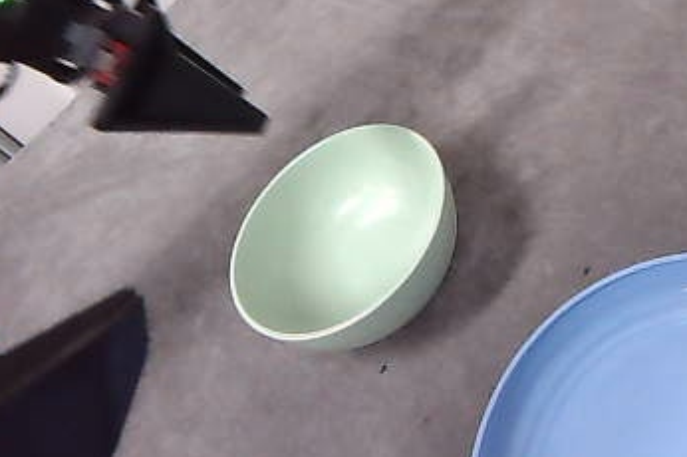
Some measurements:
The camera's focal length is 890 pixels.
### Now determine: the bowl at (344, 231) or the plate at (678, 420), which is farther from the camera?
the bowl

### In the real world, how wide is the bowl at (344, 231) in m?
0.135 metres

